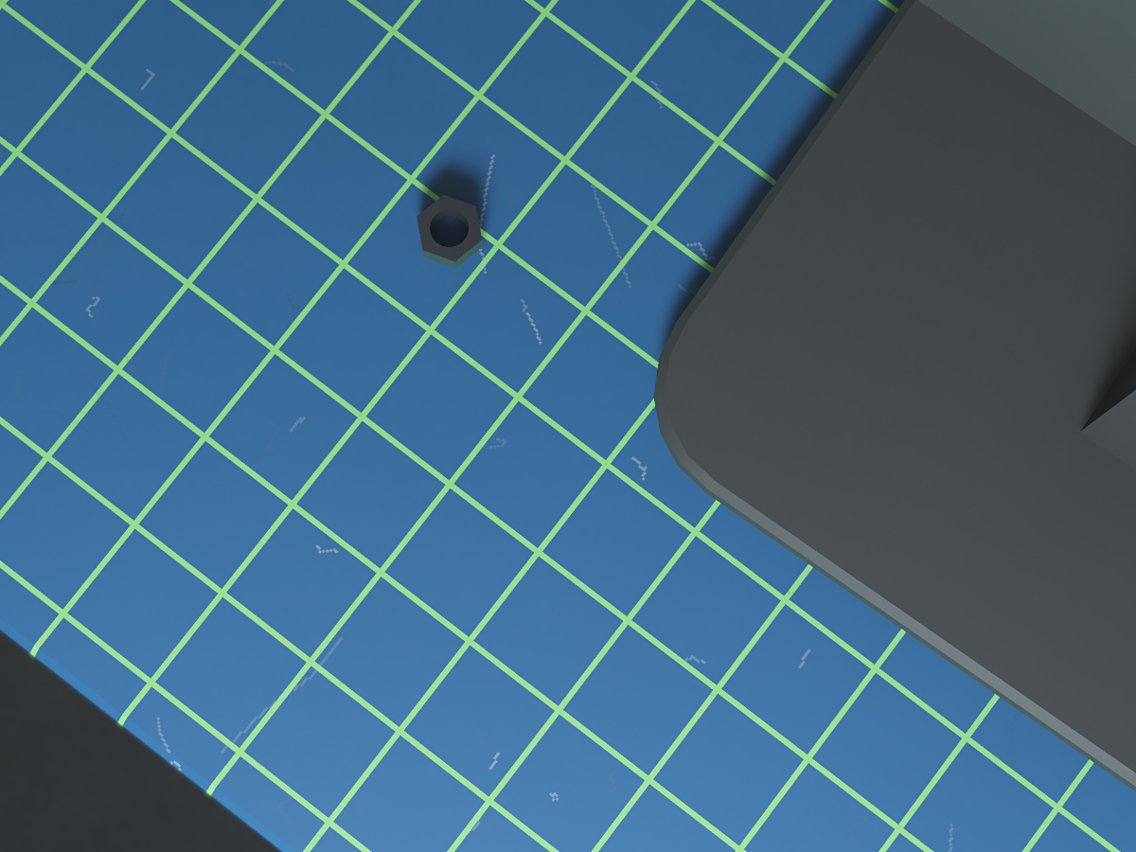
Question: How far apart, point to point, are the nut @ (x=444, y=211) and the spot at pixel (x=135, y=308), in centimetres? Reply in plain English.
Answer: That's roughly 6.9 centimetres.

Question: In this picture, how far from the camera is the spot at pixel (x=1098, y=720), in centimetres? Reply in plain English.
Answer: 53.6 centimetres or so.

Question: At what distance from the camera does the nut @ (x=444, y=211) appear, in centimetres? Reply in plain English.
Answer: Somewhere near 55.6 centimetres.

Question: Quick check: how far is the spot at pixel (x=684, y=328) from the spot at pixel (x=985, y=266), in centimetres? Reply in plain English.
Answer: That's roughly 6.5 centimetres.

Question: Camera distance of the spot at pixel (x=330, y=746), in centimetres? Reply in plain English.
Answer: Around 54.3 centimetres.

